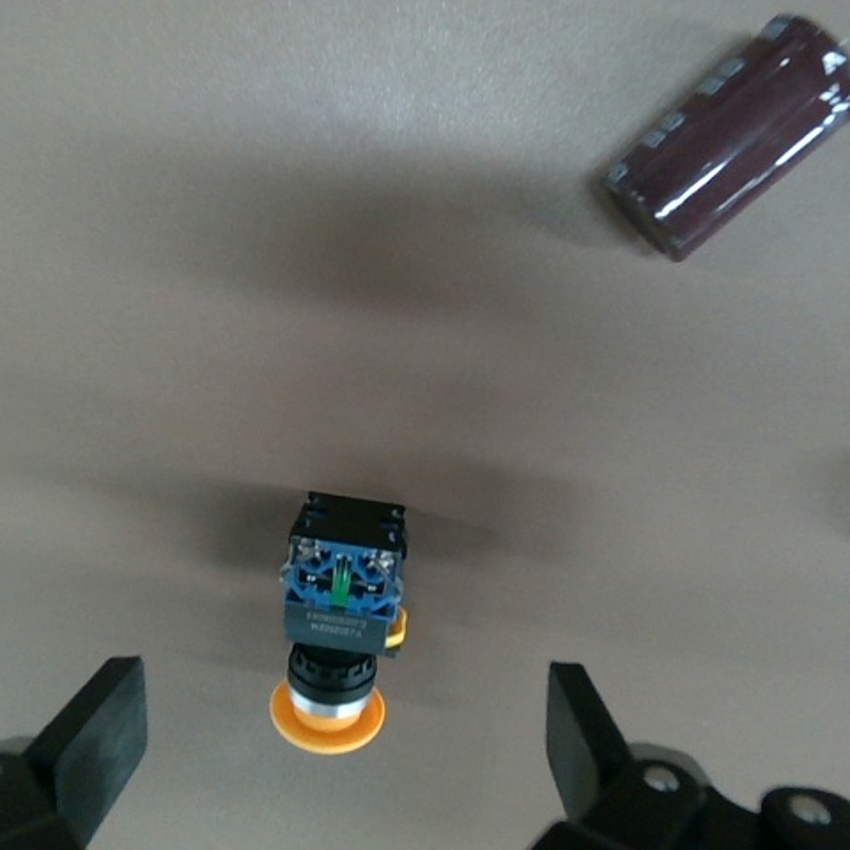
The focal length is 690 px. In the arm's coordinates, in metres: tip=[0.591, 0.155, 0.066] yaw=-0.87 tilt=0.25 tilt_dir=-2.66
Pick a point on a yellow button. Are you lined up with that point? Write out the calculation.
Yellow button: pixel (335, 640)
Where the gripper would land: (367, 576)
Offset right in the image ≈ -0.010 m
Offset up in the image ≈ -0.023 m
Image right, in the arm's axes = (cos(yaw), sin(yaw)) = (cos(-0.87), sin(-0.87)) = (0.645, -0.764)
Image up, in the arm's axes = (-sin(yaw), cos(yaw)) = (0.764, 0.645)
Move = offset right · image right + offset up · image up = -0.010 · (0.645, -0.764) + (-0.023) · (0.764, 0.645) = (-0.024, -0.007) m
New position = tip + move = (0.591, 0.155) + (-0.024, -0.007) = (0.567, 0.148) m
Length of the move = √((-0.024)² + (-0.007)²) = 0.025 m
Lined up (within 0.02 m)? 0.025 ≥ 0.02, so no
